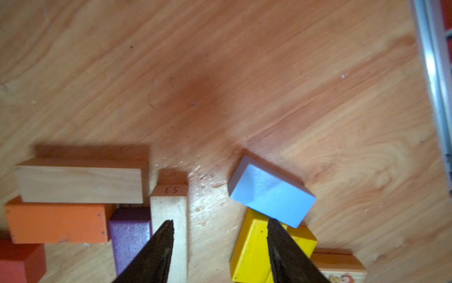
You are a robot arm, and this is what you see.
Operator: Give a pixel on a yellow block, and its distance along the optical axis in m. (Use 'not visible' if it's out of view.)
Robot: (252,247), 0.12 meters
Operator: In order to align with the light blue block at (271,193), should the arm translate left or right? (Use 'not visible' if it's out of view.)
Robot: Right
